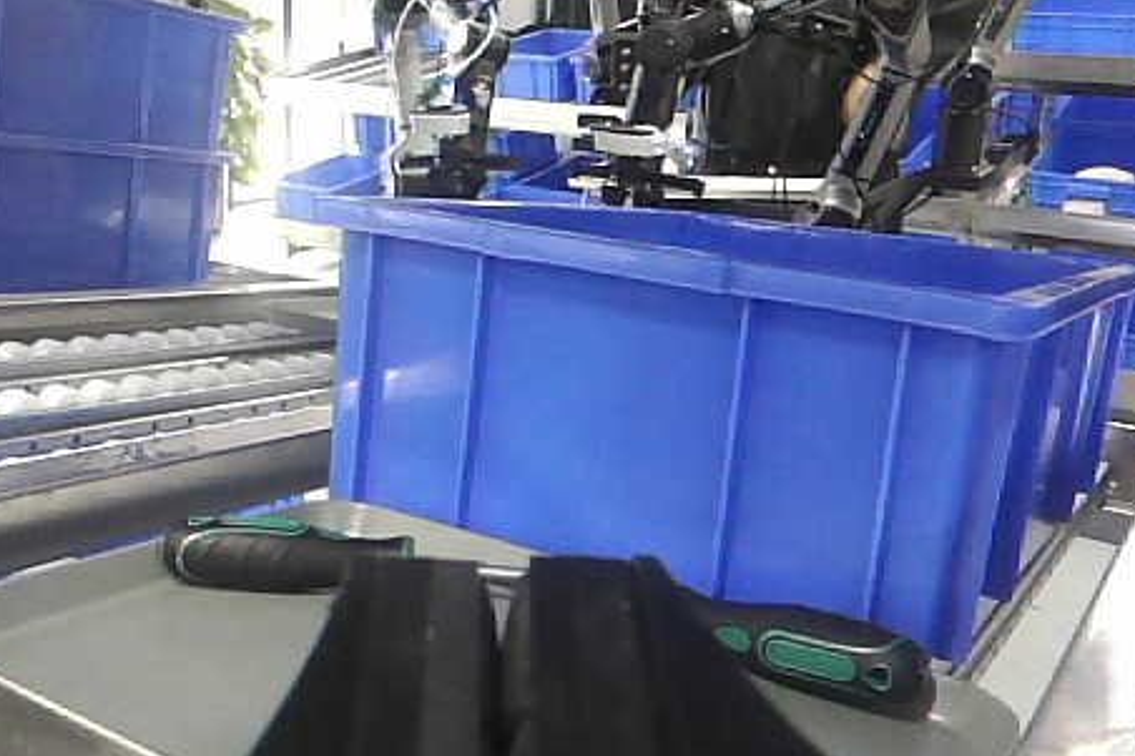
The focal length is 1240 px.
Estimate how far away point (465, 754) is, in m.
0.087
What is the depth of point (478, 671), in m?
0.097
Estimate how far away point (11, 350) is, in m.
1.095
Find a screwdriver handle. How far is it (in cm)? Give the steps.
Location: (842, 659)
Opposite edges: (797, 687), (819, 612)
Size in pixels = √((819 - 797)² + (687 - 612)²) = 78 px
Real size ≈ 3.0 cm
Depth = focal length · real size / size in pixels = 1240 · 3.0 / 78 = 47.7 cm
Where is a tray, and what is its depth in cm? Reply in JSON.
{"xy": [166, 661], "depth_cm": 47.0}
